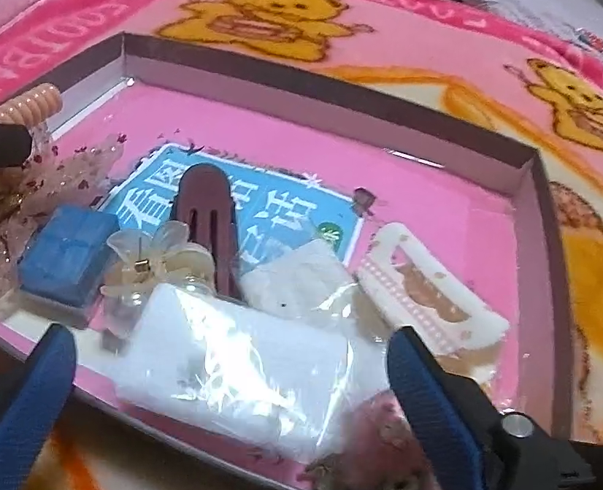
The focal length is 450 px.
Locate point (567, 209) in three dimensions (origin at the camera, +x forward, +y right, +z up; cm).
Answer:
(27.9, 19.2, 2.1)

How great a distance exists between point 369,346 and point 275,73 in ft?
0.644

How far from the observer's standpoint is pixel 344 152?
0.274 m

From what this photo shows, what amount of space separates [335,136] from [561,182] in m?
0.183

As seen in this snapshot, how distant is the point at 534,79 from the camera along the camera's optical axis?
1.420 ft

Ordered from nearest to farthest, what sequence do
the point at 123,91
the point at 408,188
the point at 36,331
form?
the point at 36,331 < the point at 408,188 < the point at 123,91

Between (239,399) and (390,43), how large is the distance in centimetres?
39.7

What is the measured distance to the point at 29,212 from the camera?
0.171 meters

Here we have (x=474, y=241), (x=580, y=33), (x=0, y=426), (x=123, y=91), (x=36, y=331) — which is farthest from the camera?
(x=580, y=33)

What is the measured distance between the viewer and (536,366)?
171mm

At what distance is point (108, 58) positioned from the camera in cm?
27.8

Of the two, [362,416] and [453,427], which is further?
[362,416]

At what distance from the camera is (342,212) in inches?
9.14

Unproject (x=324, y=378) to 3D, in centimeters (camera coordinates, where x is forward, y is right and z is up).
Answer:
(13.4, 0.8, -4.1)

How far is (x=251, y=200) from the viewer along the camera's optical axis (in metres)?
0.227

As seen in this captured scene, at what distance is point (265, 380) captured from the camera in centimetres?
13.0

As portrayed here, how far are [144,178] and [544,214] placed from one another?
220mm

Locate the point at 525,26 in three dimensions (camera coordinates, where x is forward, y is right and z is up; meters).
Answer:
(0.533, 0.337, 0.301)

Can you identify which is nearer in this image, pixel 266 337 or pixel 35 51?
pixel 266 337

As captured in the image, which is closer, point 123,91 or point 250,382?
point 250,382

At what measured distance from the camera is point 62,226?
165mm

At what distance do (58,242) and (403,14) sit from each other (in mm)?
491

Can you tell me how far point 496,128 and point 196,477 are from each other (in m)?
0.329
